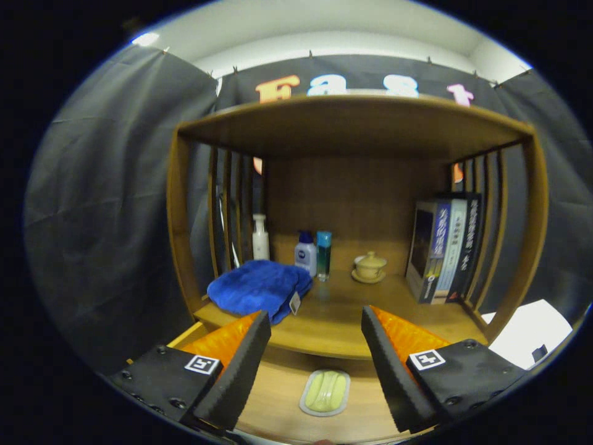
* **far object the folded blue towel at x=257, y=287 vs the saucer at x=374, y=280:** saucer
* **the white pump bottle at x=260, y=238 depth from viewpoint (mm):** 543
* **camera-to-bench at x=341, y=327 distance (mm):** 310
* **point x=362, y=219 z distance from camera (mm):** 557
